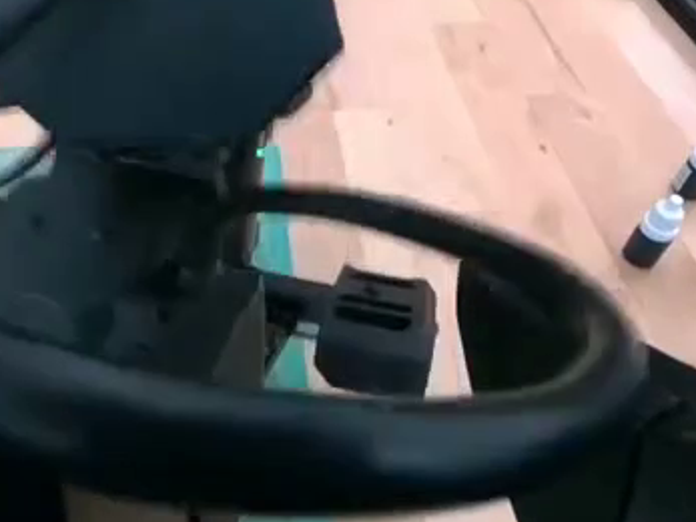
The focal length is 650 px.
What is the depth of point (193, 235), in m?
0.143
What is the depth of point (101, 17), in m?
0.112
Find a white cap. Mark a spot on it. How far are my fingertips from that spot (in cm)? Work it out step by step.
Where the fingertips would meet: at (364, 282), depth ≈ 10.9 cm
White cap: at (664, 219), depth ≈ 34.0 cm
Forward = object depth - fingertip depth = 34.0 - 10.9 = 23.1 cm
Right of the fingertips ≈ 18.1 cm
Down from the fingertips ≈ 0.7 cm
Total distance = √(forward² + right² + down²) = √(23.1² + 18.1² + 0.7²) = 29.4 cm
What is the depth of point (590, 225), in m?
0.381
